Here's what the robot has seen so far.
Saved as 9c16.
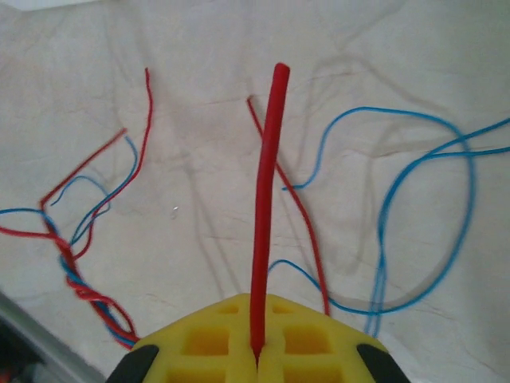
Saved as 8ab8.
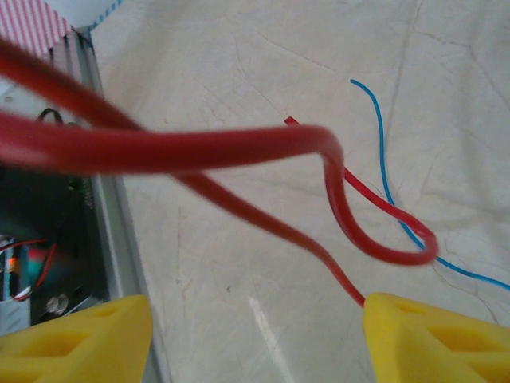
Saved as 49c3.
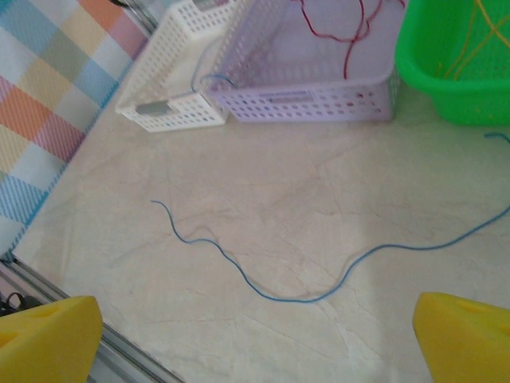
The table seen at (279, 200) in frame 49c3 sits 41 cm from the camera.
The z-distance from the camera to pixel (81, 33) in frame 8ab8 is 46 cm.
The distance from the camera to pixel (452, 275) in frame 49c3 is 28 cm.
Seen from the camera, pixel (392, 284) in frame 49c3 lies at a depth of 30 cm.
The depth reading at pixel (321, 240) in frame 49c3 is 35 cm.
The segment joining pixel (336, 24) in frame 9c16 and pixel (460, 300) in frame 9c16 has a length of 17 cm.
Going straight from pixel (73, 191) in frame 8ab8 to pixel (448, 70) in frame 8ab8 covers 28 cm.
